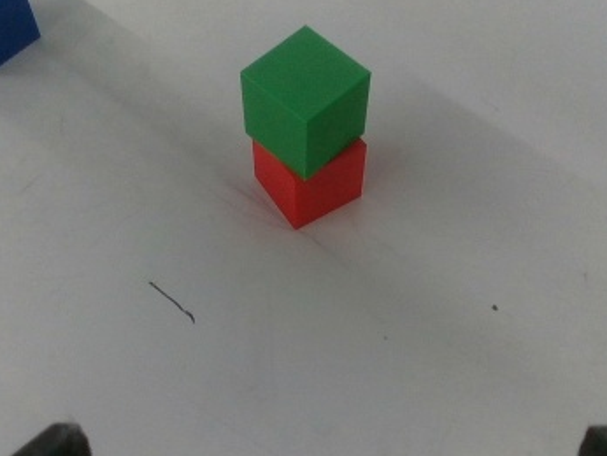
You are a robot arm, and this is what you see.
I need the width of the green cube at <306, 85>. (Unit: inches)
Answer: 2.7 inches
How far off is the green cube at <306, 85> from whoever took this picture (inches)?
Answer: 16.1 inches
